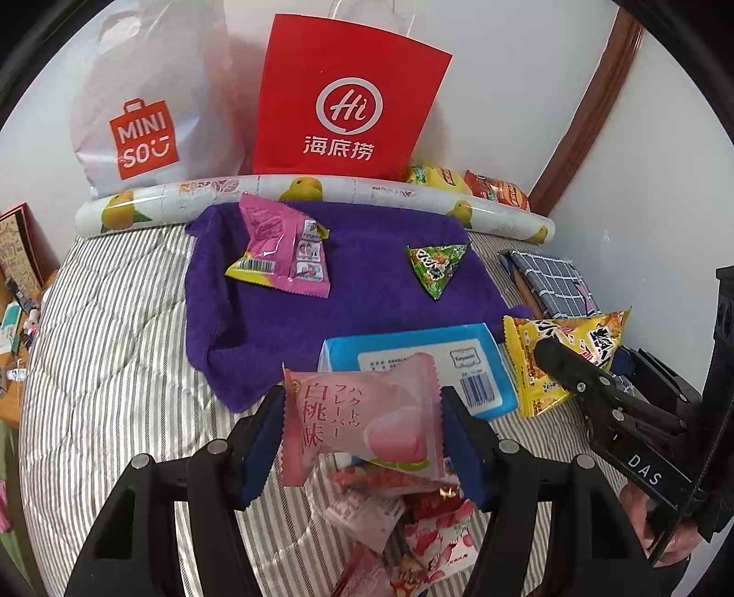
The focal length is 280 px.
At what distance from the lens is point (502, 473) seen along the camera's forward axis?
61mm

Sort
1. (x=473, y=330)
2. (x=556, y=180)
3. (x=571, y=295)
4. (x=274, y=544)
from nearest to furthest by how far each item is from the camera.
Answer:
(x=274, y=544)
(x=473, y=330)
(x=571, y=295)
(x=556, y=180)

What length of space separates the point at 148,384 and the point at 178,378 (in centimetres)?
3.1

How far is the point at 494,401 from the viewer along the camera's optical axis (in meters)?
0.20

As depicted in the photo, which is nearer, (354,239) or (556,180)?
(354,239)

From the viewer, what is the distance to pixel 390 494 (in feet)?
0.59

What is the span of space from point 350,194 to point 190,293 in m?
0.23

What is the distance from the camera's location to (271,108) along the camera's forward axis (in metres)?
0.26

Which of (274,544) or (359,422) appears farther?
(274,544)

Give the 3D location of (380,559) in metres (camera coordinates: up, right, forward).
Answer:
(-0.161, 0.012, 0.138)

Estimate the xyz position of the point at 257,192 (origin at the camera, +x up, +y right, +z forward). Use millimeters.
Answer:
(151, -125, 296)

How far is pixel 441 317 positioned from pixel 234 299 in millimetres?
224

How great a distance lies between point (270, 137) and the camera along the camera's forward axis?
295 millimetres

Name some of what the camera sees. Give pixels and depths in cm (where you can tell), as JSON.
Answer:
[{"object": "pink peach-flavour packet", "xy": [363, 427], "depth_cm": 10.9}, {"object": "striped mattress", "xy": [106, 368]}]

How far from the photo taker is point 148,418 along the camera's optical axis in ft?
0.57

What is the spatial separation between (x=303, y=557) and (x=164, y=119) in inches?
17.34

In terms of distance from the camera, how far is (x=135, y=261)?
0.25 meters

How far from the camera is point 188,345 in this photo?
18.5cm
